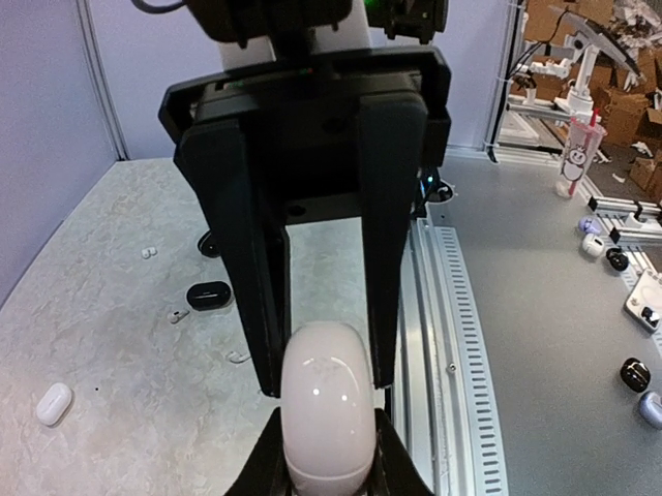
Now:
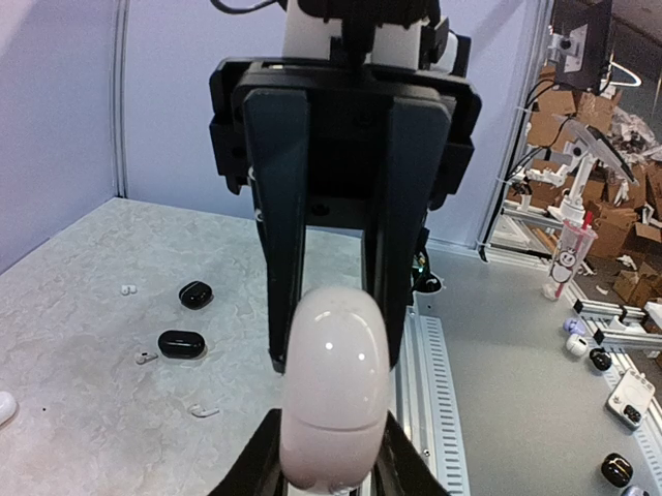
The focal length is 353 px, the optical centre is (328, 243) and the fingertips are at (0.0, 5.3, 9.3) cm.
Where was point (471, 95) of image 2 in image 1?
[437, 65]
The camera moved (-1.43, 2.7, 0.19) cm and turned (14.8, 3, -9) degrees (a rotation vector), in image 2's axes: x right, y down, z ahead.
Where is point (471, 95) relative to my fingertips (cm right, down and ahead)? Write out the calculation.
In image 1: (437, 65)
Lens distortion: large, but it has little effect on this depth
Corrected for the turn = (437, 65) rotated by (-14.8, -3, 9) degrees = (426, 185)
Disparity in y = 185 − 95 = 90 px
Pixels from centre = 185 − 243 = -58 px
Depth = (focal length × move down − pixels from centre × move ahead) / disparity = (353 × 2.7 − (-58) × 0.19) / 90 = (953.1 − (-11.02)) / 90 = 964.12 / 90 = 10.7 cm
Right of the camera ≈ 4.9 cm
Down from the camera ≈ -5.1 cm
Offset = (right, down, depth) − fingertips = (4.9, -5.1, 10.7) − (0.0, 5.3, 9.3) = (4.9, -10.4, 1.4) cm
Between the fingers? no
